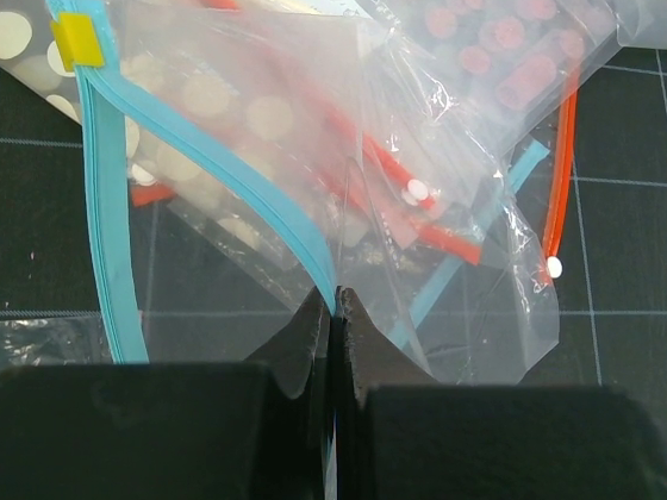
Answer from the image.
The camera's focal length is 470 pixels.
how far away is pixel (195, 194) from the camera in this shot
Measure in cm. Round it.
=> Close to 30cm.
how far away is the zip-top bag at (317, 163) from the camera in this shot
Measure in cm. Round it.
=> Close to 30cm.
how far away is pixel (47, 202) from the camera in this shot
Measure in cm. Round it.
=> Close to 29cm.
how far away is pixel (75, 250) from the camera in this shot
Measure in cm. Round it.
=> Close to 29cm.
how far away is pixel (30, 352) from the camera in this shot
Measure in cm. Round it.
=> Close to 27cm.
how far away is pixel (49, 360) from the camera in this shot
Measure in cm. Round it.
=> Close to 27cm.
